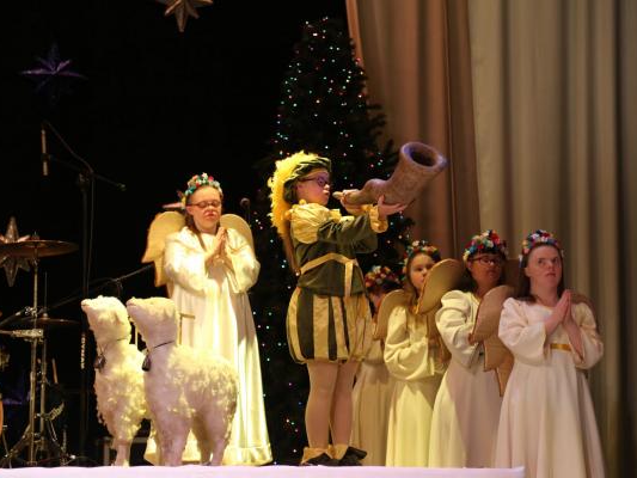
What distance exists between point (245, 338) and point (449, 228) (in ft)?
12.7

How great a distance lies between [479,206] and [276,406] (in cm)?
242

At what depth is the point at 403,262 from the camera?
38.5 feet

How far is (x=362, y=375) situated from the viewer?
11.3 metres

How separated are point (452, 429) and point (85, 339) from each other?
11.1 ft

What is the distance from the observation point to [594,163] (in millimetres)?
12315

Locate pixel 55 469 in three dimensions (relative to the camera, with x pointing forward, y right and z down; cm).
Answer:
(356, -49, 43)

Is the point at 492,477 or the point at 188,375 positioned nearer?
the point at 492,477

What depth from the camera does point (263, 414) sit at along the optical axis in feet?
33.0

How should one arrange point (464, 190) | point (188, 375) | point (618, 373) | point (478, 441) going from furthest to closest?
point (464, 190) → point (618, 373) → point (478, 441) → point (188, 375)

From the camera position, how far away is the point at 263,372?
39.5ft

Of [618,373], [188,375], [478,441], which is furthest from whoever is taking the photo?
[618,373]

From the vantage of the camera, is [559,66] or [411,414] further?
[559,66]

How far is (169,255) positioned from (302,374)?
2017 mm

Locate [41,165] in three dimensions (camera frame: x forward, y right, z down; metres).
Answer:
(14.03, -2.04, -0.54)

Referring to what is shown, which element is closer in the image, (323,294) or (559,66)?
(323,294)

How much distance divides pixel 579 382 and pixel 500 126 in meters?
4.17

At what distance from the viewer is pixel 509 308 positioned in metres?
9.27

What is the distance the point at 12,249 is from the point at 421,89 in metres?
3.59

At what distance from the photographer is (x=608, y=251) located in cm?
1207

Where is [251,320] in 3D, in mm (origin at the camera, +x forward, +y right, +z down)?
(10295, -361, 441)

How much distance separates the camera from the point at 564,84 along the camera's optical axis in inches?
501

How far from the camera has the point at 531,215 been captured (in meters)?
12.6
